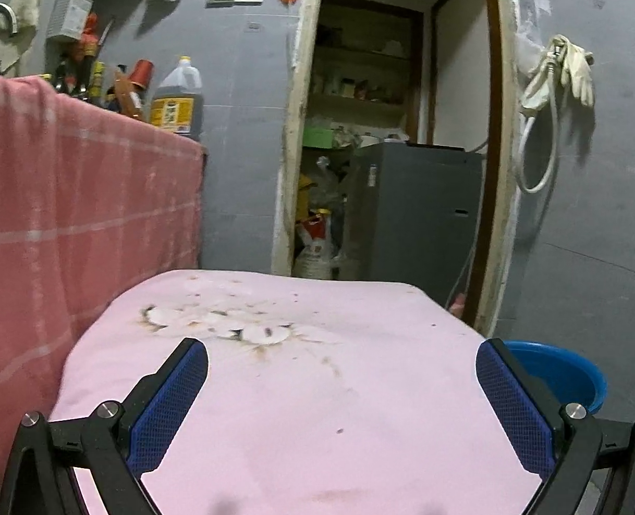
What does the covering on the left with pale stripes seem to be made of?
woven fabric
Of the oil jug at pixel x=177, y=97 and the cloth at pixel x=316, y=409, which lies nearer to the camera? Answer in a sentence.
The cloth is closest.
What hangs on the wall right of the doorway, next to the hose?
a pair of gloves
Is the spot at pixel x=478, y=310 less than 70 cm out from the lens? Return a boolean.
False
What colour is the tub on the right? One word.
Blue
